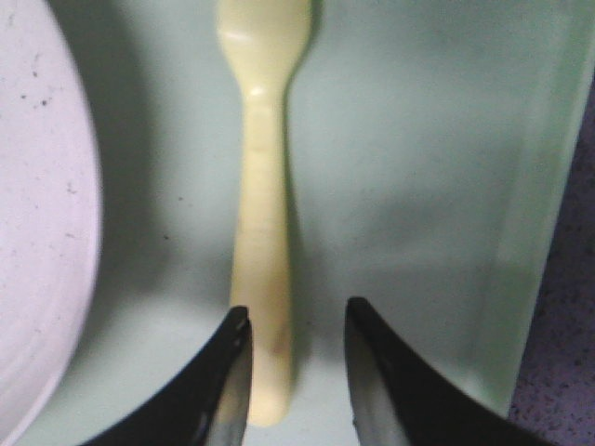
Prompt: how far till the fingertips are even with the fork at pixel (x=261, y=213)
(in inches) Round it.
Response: 1

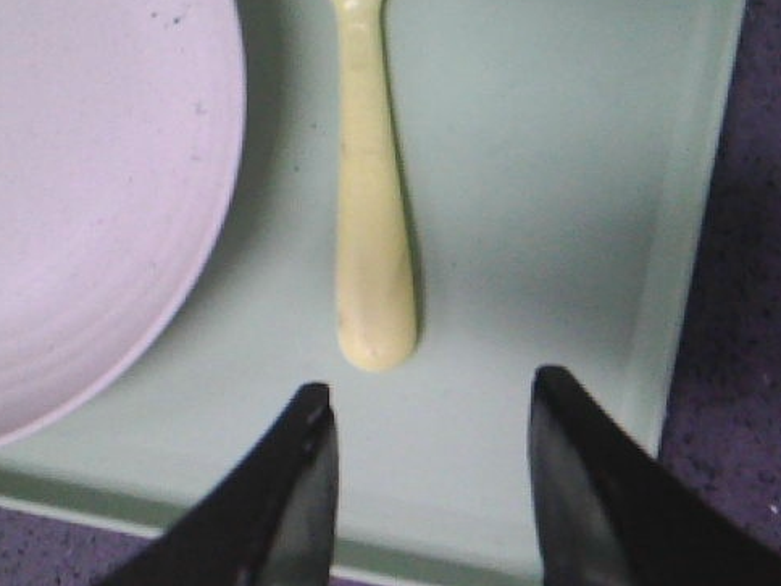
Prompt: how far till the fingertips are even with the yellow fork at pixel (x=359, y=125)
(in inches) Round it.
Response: 5

